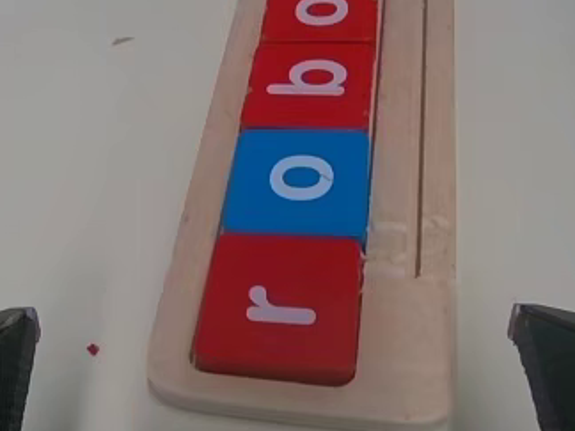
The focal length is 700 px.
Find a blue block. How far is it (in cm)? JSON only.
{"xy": [297, 183], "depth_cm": 14.4}
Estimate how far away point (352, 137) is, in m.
0.150
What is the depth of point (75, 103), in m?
0.184
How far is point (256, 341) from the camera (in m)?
0.126
